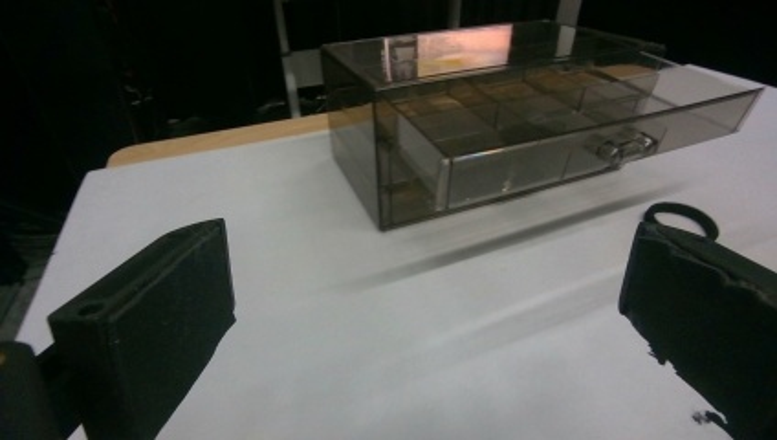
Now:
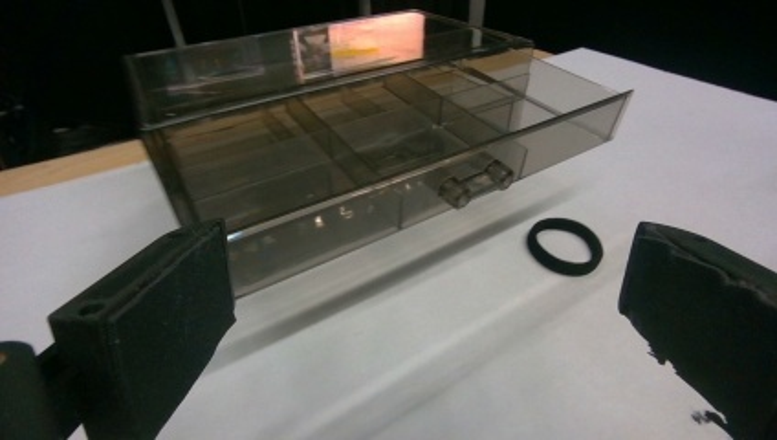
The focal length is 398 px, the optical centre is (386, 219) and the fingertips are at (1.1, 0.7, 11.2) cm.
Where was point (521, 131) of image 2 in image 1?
[663, 112]
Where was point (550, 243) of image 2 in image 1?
[667, 222]
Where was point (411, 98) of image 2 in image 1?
[551, 89]
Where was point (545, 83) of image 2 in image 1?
[674, 81]
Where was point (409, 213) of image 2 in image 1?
[571, 168]
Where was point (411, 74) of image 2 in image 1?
[554, 69]
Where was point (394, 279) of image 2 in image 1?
[528, 237]
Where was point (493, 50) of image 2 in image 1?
[625, 53]
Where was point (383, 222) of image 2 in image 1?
[553, 170]
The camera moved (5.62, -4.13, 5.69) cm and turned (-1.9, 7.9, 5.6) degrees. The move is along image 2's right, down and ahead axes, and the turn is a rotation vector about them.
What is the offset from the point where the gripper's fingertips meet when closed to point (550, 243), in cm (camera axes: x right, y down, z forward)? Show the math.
Match in image 1: (667, 222)
Lens distortion: small
Corrected for the turn = (667, 222) rotated by (1.9, -7.9, -5.6) degrees = (590, 186)
Parallax in y = 186 − 243 = -57 px
Pixels from centre = 186 − 219 = -33 px
Depth = (focal length × move down − pixels from centre × move ahead) / parallax = (398 × (-4.13) − (-33) × 5.69) / (-57) = (-1643.74 − (-187.77)) / (-57) = -1455.97 / (-57) = 25.5 cm
Right of the camera = (x − centre x) × depth / focal length = (550 − 386) × 25.5 / 398 = 10.5 cm
Down from the camera = (y − centre y) × depth / focal length = (243 − 219) × 25.5 / 398 = 1.5 cm
Offset = (right, down, depth) − fingertips = (10.5, 1.5, 25.5) − (1.1, 0.7, 11.2) = (9.4, 0.8, 14.3) cm
Would the fingertips close on that exact spot? no
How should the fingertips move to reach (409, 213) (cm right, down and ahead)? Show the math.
Match in image 1: (571, 168)
Lens distortion: small
Corrected for the turn = (571, 168) rotated by (1.9, -7.9, -5.6) degrees = (503, 143)
Parallax in x = 503 − 409 = 94 px
Pixels from centre = 503 − 386 = 117 px
Depth = (focal length × move right − pixels from centre × move ahead) / parallax = (398 × 5.62 − 117 × 5.69) / 94 = (2236.76 − 665.73) / 94 = 1571.03 / 94 = 16.7 cm
Right of the camera = (x − centre x) × depth / focal length = (409 − 386) × 16.7 / 398 = 1.0 cm
Down from the camera = (y − centre y) × depth / focal length = (213 − 219) × 16.7 / 398 = -0.3 cm
Offset = (right, down, depth) − fingertips = (1.0, -0.3, 16.7) − (1.1, 0.7, 11.2) = (-0.1, -1.0, 5.5) cm
Would the fingertips close on that exact spot? no
